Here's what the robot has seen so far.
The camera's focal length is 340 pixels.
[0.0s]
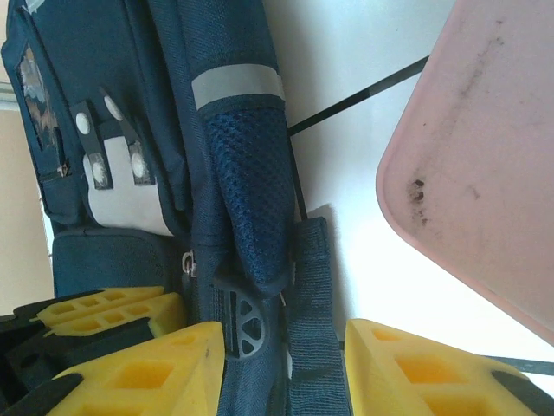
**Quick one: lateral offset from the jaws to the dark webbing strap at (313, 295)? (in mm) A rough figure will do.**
Right: 14 millimeters.

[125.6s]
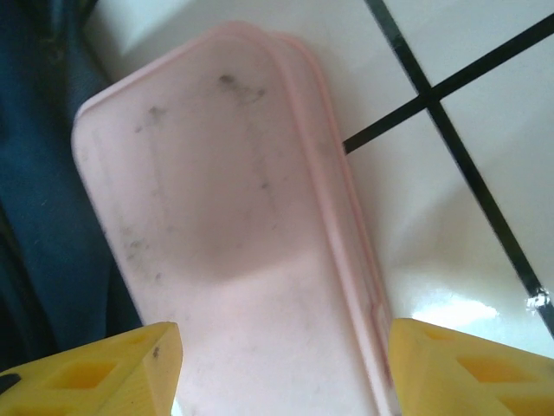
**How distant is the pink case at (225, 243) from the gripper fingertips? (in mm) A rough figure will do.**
31 millimeters.

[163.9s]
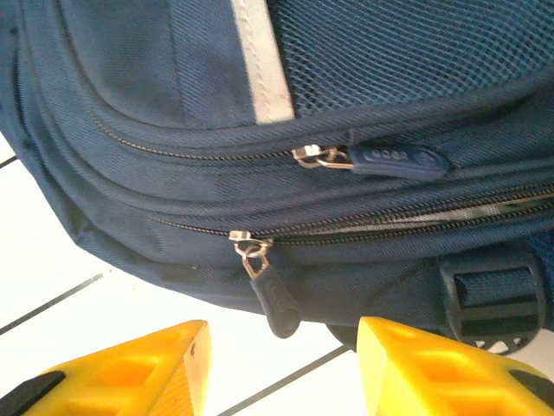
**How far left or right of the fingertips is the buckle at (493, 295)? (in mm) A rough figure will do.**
Right: 74 millimeters.

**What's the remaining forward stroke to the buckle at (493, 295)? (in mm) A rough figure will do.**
26 millimeters.

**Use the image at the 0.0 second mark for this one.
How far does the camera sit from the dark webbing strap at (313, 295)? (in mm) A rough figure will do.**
148 millimeters.

